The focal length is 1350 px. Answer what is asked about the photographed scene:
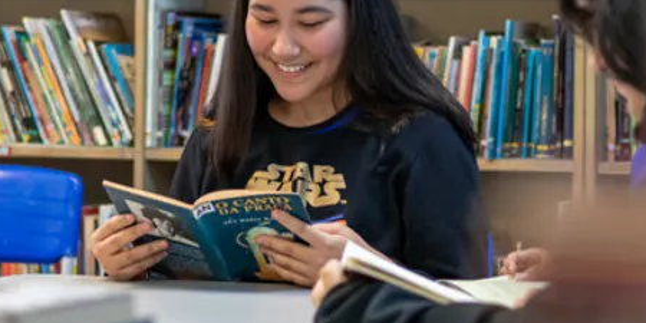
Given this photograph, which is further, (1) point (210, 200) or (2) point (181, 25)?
(2) point (181, 25)

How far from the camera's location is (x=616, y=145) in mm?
2924

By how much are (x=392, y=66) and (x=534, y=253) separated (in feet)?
1.79

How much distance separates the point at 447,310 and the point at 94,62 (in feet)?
6.96

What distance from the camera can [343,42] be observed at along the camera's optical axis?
2.17 m

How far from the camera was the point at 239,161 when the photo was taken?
2.22m

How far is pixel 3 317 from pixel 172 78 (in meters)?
2.34

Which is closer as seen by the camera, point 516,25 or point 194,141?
point 194,141

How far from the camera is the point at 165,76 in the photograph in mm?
3169

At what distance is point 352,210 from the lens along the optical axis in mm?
2126

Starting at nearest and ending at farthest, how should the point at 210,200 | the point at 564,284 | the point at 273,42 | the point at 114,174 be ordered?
1. the point at 564,284
2. the point at 210,200
3. the point at 273,42
4. the point at 114,174

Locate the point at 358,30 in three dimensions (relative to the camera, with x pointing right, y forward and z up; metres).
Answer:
(0.06, 2.16, 0.21)

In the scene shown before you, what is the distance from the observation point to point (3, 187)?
2496mm

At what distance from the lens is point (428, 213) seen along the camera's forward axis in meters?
2.10

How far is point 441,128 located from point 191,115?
1130mm

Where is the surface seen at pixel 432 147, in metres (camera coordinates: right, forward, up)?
(0.17, 2.13, 0.02)

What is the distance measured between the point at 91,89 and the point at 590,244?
2.43 metres

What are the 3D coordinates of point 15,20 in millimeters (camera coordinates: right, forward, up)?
(-824, 3604, 376)

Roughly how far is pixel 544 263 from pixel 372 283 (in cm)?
33

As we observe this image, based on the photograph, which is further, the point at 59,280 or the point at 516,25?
the point at 516,25

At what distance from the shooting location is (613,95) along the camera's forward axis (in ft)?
9.40

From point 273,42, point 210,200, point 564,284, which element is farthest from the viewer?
point 273,42

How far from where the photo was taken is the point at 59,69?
10.7 ft
